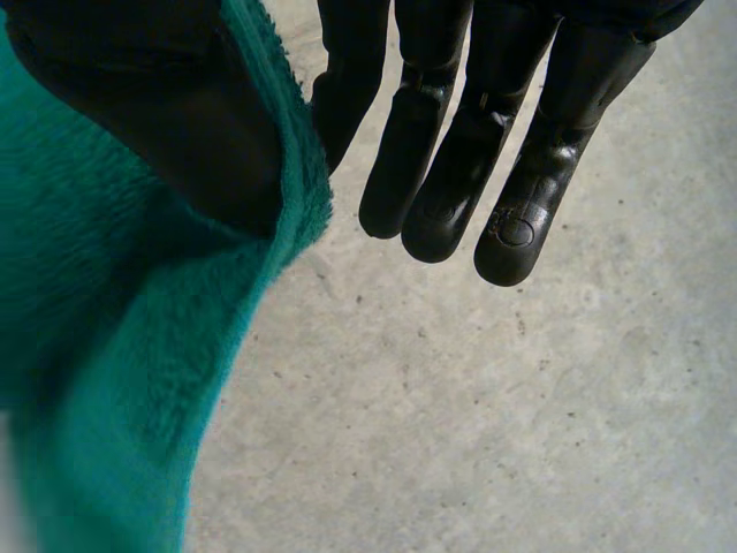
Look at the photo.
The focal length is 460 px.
Operator: Estimate the distance between the camera and point (673, 54).
Options: 836 millimeters | 392 millimeters | 572 millimeters | 268 millimeters
Robot: 836 millimeters
Operator: Checking: how far is point (567, 413) from my camera right now?
Options: 1144 millimeters | 736 millimeters
Robot: 736 millimeters
Operator: What's the spatial distance between point (655, 176) and point (567, 413)?
Options: 229 millimeters | 902 millimeters | 454 millimeters | 115 millimeters
Robot: 454 millimeters
